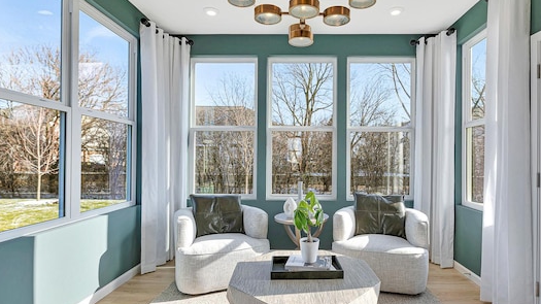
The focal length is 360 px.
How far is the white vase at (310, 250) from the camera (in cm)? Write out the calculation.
Edge pixels: (309, 237), (309, 264)
True size ≈ 17.2 cm
Apparent size = 264 - 237 = 27 px
Depth = focal length × true size / apparent size = 360 × 17.2 / 27 = 229.3 cm
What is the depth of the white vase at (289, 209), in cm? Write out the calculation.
Edge pixels: (293, 197), (286, 216)
True size ≈ 20.7 cm
Apparent size = √((293 - 286)² + (216 - 197)²) = 20 px
Depth = focal length × true size / apparent size = 360 × 20.7 / 20 = 372.6 cm
